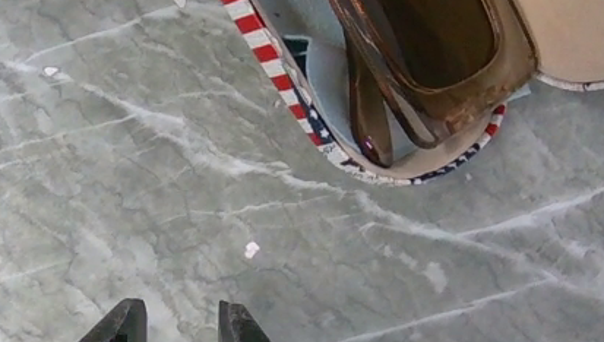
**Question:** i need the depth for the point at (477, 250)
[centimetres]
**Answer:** around 19.3 centimetres

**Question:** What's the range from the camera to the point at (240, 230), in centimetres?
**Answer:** around 18.7 centimetres

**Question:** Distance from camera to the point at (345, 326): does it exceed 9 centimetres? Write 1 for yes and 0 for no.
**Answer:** 1

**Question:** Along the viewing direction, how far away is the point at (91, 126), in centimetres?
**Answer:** around 18.3 centimetres

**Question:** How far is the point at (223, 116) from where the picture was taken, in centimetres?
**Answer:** around 18.6 centimetres

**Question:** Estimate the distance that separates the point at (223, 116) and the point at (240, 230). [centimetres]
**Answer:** around 3.4 centimetres

